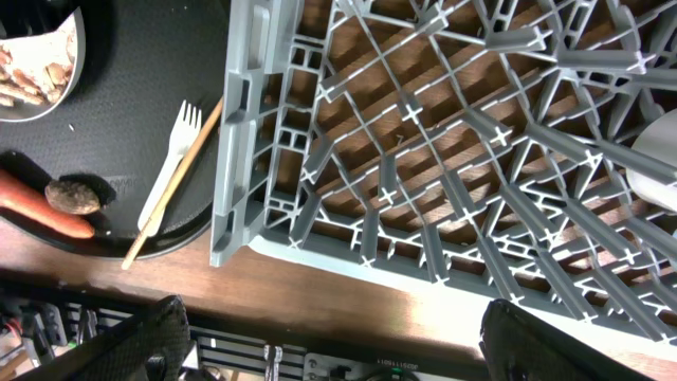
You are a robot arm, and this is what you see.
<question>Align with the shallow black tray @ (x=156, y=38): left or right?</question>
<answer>Left, that's it.</answer>
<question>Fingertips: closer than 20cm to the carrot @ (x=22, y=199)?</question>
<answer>No.</answer>
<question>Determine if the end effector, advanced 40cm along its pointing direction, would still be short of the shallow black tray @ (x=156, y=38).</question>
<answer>No.</answer>
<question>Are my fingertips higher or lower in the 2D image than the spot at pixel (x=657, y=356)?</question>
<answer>The fingertips are higher in the 2D image.</answer>
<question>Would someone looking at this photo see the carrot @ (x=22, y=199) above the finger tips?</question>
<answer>Yes.</answer>
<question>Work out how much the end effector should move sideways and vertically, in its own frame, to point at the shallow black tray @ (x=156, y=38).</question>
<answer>You'd move 15.7cm left and 6.8cm up.</answer>
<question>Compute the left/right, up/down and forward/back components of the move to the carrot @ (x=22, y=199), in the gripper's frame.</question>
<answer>Move the gripper 32.6cm left, 8.4cm down and 24.2cm forward.</answer>
